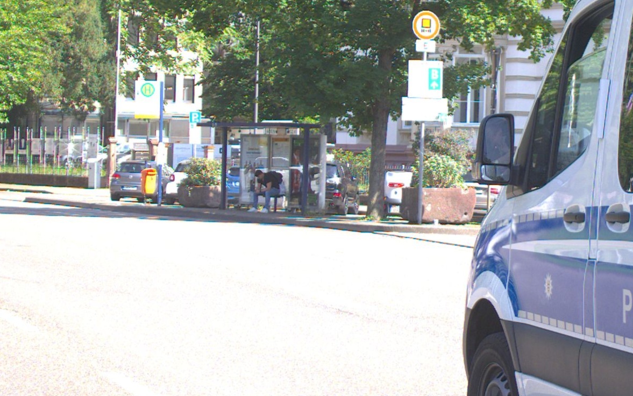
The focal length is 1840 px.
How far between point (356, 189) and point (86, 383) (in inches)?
1728

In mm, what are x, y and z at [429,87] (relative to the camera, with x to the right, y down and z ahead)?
(2336, -2261, 37793)

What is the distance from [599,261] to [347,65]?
116ft

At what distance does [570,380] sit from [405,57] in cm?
3609

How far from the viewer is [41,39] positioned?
76.8 m

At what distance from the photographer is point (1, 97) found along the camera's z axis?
77.4 meters

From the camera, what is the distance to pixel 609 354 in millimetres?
6912

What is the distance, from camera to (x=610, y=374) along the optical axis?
6.73m

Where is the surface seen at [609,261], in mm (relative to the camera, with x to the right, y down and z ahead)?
(1077, 230, 6753)

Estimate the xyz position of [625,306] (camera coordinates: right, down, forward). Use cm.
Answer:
(112, 39, 668)

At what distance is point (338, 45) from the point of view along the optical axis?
43392 millimetres

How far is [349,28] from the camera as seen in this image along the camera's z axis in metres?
40.6

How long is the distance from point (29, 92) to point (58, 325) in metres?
64.0

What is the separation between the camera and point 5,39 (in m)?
74.9

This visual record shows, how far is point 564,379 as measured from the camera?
24.0ft

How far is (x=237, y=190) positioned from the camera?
166 ft
